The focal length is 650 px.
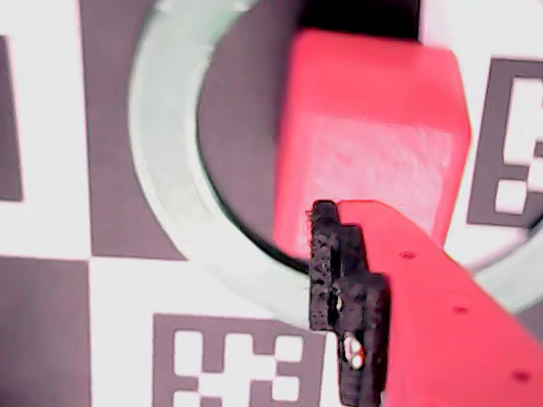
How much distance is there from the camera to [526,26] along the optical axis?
0.374 feet

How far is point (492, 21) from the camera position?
115mm

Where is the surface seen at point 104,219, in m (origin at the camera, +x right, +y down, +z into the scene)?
(-0.036, 0.003, 0.139)

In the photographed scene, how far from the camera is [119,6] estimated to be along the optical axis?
119 millimetres

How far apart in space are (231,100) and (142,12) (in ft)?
0.077

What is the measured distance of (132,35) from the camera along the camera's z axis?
4.79 inches

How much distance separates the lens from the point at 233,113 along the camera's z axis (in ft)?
0.414

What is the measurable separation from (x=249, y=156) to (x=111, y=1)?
4.0 centimetres

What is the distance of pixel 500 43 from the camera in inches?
4.58

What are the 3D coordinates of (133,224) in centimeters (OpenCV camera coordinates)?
(-3.0, 0.5, 13.9)

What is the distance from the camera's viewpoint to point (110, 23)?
121 millimetres

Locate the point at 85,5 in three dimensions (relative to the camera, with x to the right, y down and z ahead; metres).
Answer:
(-0.035, -0.037, 0.120)

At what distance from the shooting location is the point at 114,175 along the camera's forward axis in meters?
0.134

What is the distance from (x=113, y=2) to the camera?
0.119m
